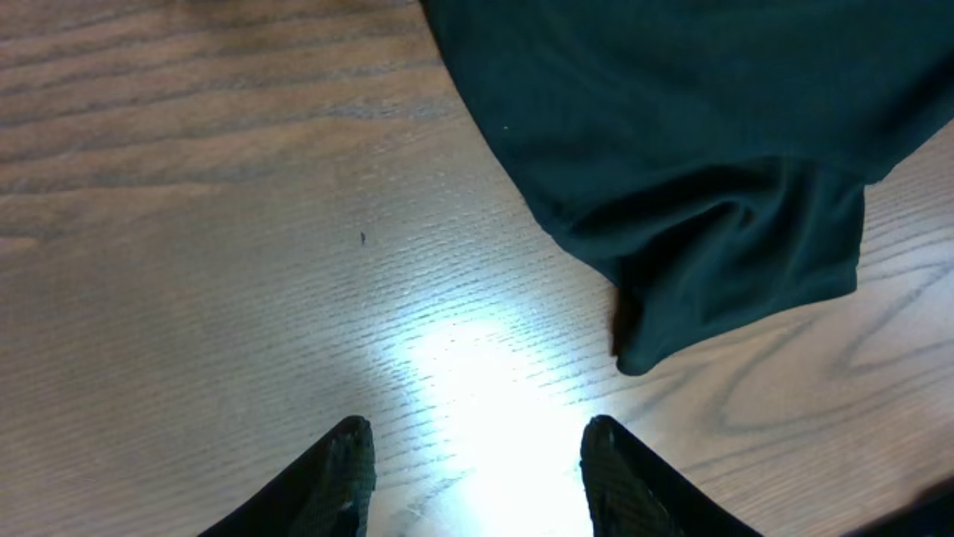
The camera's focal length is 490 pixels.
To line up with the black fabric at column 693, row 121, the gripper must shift right.
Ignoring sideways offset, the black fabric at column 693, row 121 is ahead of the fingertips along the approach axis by 0.183 m.
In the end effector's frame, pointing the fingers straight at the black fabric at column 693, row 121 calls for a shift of 0.109 m to the right and 0.031 m up.
